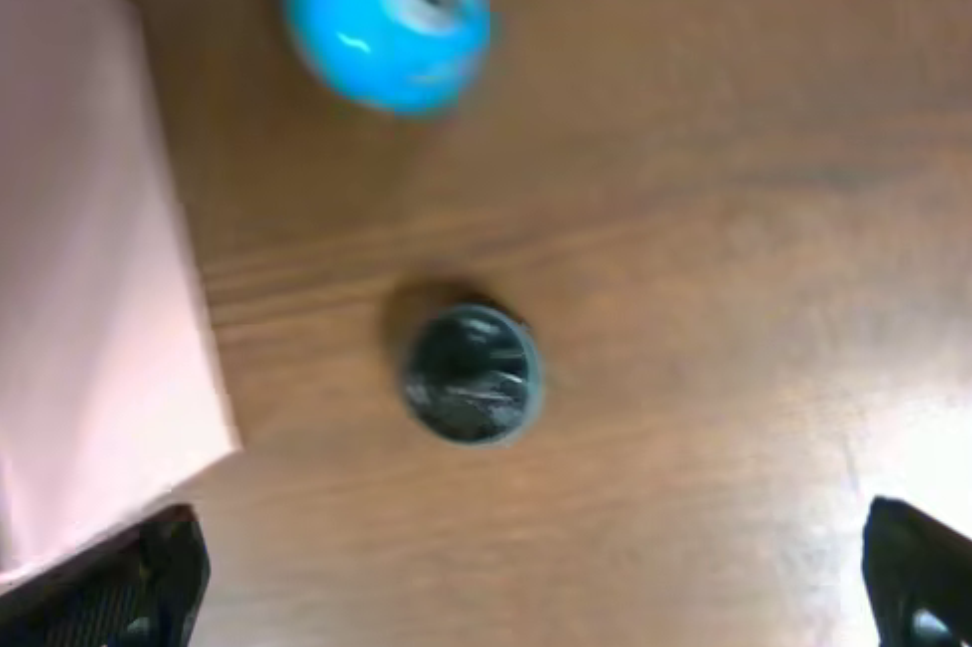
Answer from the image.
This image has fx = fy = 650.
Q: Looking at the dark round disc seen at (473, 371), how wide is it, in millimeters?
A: About 50 millimeters, judging by the image.
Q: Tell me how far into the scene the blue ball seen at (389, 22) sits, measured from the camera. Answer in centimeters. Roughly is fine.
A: The depth is 19 centimeters.
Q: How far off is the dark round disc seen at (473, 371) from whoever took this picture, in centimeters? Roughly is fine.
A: 23 centimeters or so.
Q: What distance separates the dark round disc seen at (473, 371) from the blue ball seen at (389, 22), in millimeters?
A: Straight line: 116 millimeters.
